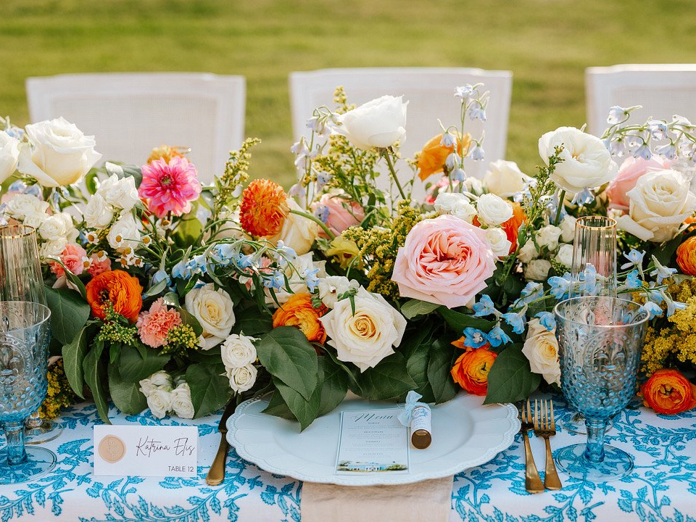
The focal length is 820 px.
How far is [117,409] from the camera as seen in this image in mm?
1331

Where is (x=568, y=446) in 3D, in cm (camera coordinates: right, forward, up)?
(32, 119, -27)

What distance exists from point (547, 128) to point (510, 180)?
11.7ft

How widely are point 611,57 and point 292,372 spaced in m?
5.39

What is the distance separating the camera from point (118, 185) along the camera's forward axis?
4.25 feet

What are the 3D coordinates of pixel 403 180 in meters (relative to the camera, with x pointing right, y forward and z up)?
(0.16, 2.43, 0.24)

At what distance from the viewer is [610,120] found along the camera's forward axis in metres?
1.28

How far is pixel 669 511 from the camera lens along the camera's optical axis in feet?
3.54

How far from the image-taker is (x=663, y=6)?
660 cm

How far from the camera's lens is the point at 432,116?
7.85 feet

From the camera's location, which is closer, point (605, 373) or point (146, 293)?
point (605, 373)

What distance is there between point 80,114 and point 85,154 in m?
1.12

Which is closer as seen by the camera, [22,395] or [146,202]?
[22,395]

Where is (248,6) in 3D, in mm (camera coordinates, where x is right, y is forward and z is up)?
(-825, 6802, 2103)

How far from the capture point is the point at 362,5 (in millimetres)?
6884

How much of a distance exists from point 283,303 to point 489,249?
0.34 meters

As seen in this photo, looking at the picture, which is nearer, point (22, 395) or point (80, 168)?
point (22, 395)

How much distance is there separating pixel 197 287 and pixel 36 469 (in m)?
0.36

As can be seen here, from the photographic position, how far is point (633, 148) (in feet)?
4.39

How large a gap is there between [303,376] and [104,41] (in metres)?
5.61

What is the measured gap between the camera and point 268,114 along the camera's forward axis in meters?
5.14
